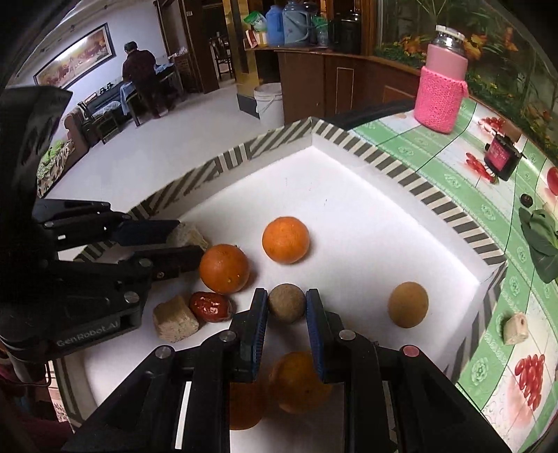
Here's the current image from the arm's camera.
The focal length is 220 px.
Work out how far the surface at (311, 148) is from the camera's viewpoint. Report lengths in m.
~0.218 m
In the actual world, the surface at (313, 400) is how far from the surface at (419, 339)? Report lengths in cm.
~8.0 cm
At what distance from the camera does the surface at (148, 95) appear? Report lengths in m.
~2.175 m
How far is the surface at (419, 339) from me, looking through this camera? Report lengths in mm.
~107 mm
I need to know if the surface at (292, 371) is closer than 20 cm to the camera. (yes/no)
yes
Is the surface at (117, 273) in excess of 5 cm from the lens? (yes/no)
yes
